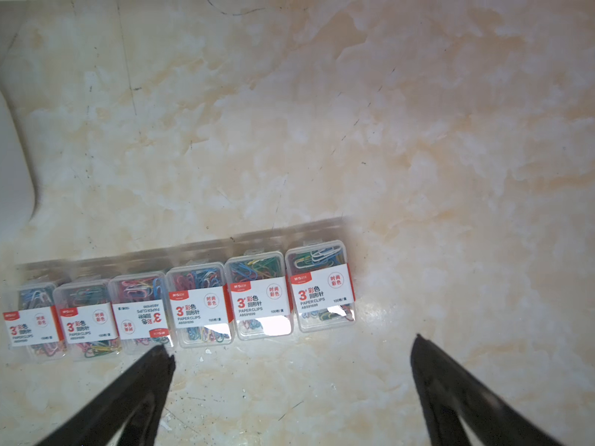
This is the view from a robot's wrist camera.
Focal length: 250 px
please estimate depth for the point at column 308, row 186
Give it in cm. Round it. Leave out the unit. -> 22
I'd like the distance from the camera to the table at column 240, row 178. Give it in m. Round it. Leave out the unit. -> 0.23
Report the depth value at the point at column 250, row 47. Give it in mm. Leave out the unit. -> 206
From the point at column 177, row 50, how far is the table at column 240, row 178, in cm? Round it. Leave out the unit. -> 11
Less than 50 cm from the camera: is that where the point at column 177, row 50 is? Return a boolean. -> true
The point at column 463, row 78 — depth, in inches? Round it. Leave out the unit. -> 8
